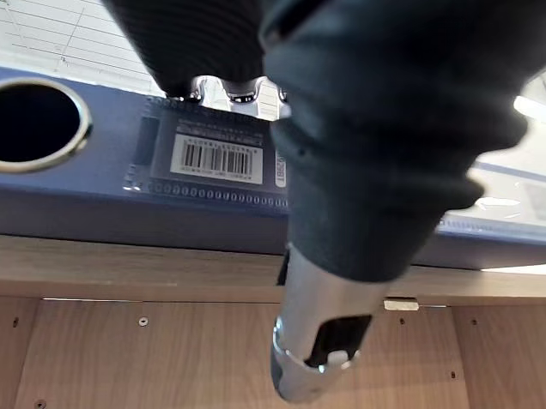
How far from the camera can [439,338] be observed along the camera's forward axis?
424 mm

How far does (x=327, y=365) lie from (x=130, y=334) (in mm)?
302

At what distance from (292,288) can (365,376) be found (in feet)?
1.29

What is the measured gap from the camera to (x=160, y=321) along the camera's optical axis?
309 mm

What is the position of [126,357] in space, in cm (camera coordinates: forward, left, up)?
(28.9, 16.2, -17.0)

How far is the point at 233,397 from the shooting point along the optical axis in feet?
0.99

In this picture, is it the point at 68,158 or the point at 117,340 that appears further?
the point at 117,340

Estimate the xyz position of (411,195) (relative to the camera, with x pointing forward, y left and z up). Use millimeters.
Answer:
(46, -25, 1)

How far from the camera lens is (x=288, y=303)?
0.07 meters

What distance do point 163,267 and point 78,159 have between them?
5.8 centimetres

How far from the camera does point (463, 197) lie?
47 mm

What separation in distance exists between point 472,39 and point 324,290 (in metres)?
0.05

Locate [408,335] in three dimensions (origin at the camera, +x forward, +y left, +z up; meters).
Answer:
(0.411, -0.219, -0.213)

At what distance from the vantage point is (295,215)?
0.200ft

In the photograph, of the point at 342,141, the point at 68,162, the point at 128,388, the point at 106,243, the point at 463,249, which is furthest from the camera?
the point at 128,388

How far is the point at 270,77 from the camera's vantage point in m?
0.06

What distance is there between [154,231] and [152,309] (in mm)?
250

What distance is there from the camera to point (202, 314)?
0.32 metres

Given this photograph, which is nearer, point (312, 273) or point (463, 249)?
point (312, 273)

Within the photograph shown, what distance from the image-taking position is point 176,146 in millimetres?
98

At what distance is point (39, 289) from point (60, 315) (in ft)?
0.74

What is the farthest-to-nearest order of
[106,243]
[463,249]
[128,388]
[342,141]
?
[128,388] → [463,249] → [106,243] → [342,141]

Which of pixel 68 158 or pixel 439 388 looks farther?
pixel 439 388
